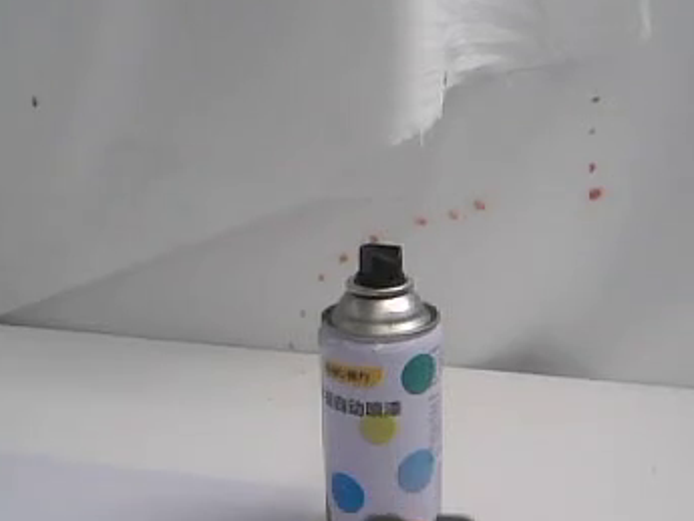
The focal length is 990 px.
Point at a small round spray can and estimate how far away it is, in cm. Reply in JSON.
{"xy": [379, 336], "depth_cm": 45.4}
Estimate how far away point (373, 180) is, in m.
0.72
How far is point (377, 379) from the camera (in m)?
0.46
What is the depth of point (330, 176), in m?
0.71
